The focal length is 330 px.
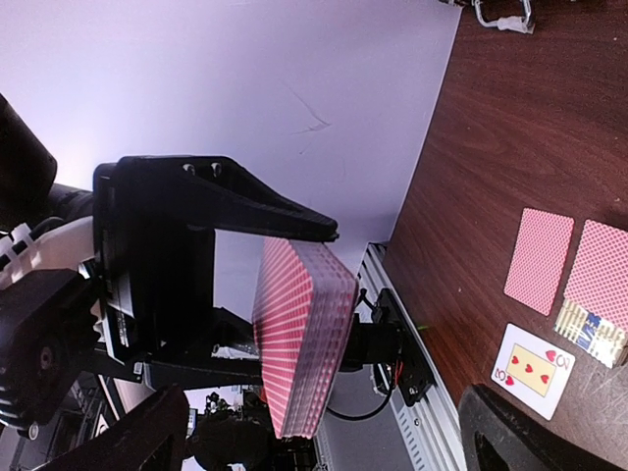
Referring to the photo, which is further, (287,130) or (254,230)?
(287,130)

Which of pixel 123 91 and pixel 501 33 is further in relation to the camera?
pixel 123 91

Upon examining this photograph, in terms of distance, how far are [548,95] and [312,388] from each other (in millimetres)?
330

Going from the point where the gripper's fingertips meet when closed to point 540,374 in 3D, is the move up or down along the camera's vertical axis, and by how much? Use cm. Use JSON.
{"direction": "down", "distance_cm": 7.1}

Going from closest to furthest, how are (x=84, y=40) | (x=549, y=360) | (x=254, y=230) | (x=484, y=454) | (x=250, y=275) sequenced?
(x=484, y=454)
(x=254, y=230)
(x=549, y=360)
(x=84, y=40)
(x=250, y=275)

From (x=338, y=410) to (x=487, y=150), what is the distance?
62.4 centimetres

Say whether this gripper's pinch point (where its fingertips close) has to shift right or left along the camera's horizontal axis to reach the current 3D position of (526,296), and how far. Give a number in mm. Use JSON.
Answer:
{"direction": "right", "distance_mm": 193}

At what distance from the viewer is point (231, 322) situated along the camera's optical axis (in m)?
0.179

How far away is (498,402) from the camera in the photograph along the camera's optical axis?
75 mm

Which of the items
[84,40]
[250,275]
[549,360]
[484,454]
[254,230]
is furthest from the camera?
[250,275]

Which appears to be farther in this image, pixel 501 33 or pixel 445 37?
pixel 445 37

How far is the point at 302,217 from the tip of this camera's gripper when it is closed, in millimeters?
68

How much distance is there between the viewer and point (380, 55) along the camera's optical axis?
46.3 cm

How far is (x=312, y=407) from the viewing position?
0.097 metres

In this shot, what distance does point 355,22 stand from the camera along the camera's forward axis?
0.433m

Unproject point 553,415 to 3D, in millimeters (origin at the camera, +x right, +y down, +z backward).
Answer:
(201, 156, -205)

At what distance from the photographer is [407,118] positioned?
1.709 feet

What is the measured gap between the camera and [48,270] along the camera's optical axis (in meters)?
0.089

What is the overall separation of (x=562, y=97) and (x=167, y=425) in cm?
36.3

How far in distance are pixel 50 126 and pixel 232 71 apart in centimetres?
34.5

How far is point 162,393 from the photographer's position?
0.279ft

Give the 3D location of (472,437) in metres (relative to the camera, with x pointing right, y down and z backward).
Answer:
(0.049, 0.066, -0.085)

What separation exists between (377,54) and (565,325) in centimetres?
44.6

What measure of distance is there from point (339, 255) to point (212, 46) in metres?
0.442

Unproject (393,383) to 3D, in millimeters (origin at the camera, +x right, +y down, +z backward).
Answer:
(113, 225, -457)

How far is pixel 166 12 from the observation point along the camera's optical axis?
384 mm

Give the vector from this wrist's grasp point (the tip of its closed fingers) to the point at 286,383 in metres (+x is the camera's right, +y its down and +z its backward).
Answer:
(-0.012, -0.007, -0.006)
